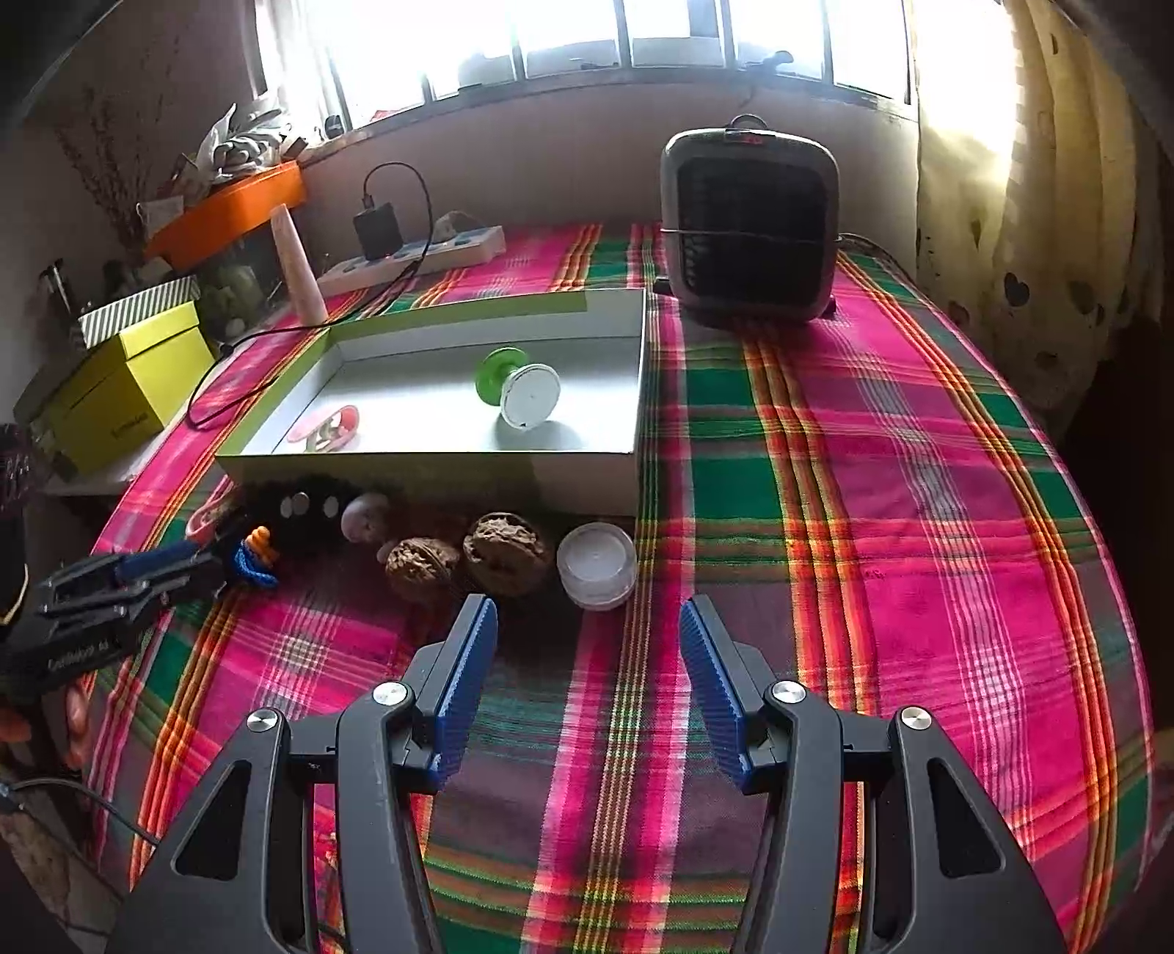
1. Suppose the black charger @ (x=377, y=231) were placed in the black fuzzy toy @ (x=308, y=503)'s spot. Would it appear larger in the camera image than it does now?
[A] yes [B] no
A
2. Counting sideways only, which of the white round lid @ (x=596, y=564) or the pink clip @ (x=326, y=429) sits farther from the left side of the frame?
[A] the pink clip [B] the white round lid
B
3. Once the image is turned upside down by a half-turn rotation, is the black charger @ (x=377, y=231) on the left or right of the white round lid @ (x=596, y=564)?
[A] left [B] right
B
4. Is it wrong to say that the grey heater @ (x=748, y=227) sits right of the black fuzzy toy @ (x=308, y=503) from the camera's point of view?
[A] yes [B] no
B
5. If the photo were cut vertically halfway between the grey heater @ (x=748, y=227) and the black charger @ (x=377, y=231), would the black charger @ (x=377, y=231) be on the left or right piece?
[A] right [B] left
B
